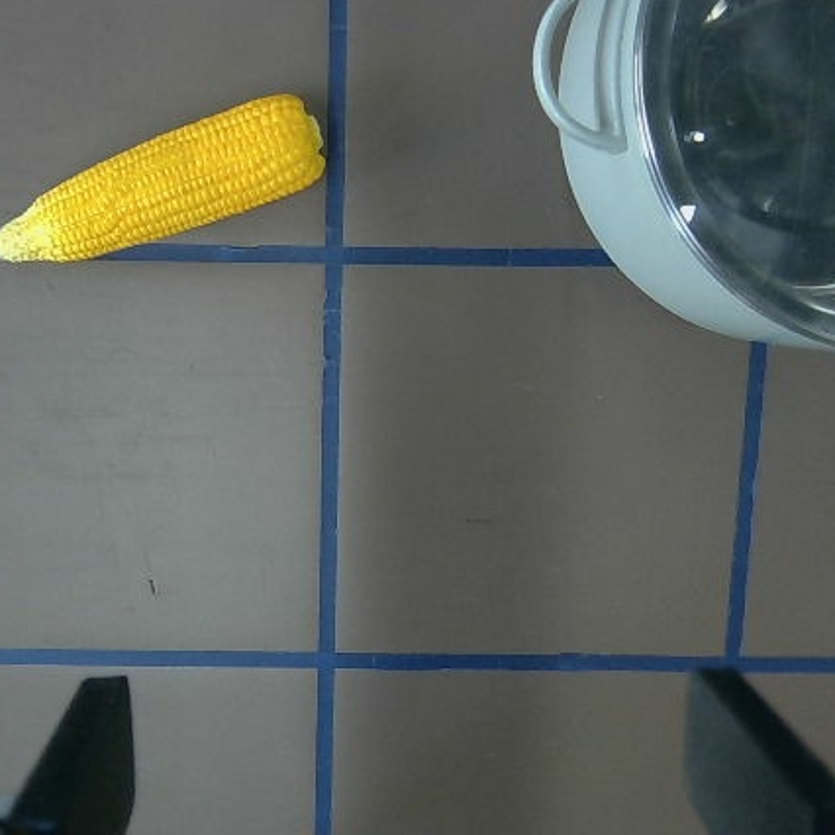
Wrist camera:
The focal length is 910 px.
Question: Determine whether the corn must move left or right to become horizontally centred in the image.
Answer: right

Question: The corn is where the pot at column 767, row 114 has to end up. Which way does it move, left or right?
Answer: left

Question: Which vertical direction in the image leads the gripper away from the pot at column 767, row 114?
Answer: down

